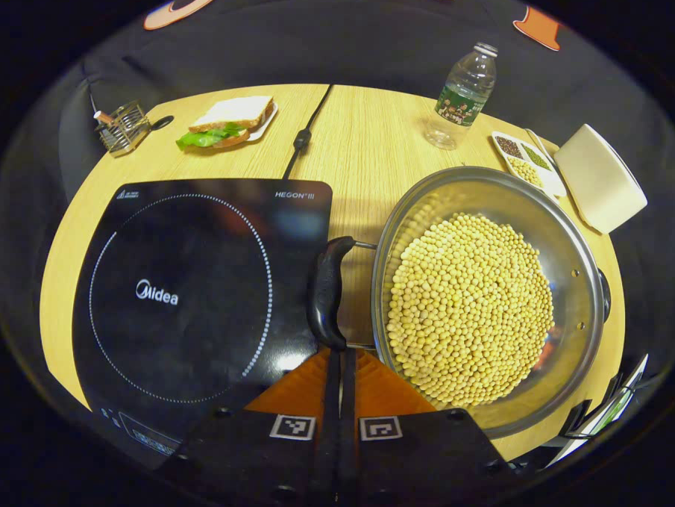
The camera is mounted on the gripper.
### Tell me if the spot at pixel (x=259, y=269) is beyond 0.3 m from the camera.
no

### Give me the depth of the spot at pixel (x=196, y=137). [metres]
about 0.242 m

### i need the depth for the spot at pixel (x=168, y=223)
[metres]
about 0.170 m

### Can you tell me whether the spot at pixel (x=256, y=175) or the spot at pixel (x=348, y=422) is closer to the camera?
the spot at pixel (x=348, y=422)

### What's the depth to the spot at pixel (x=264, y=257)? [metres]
about 0.166 m

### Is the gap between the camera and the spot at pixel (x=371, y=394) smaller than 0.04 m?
no

